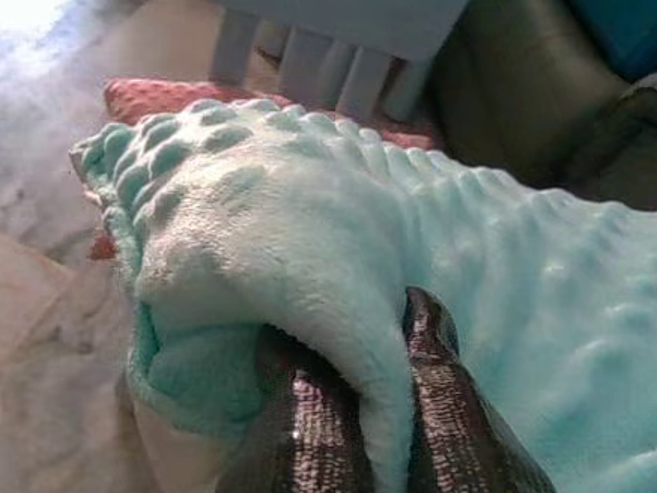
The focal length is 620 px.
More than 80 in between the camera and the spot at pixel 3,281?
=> No
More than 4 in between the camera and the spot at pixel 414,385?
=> No
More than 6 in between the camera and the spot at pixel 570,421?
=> No
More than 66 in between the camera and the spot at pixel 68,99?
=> No
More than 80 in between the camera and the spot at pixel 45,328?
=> No
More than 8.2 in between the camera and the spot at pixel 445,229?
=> No
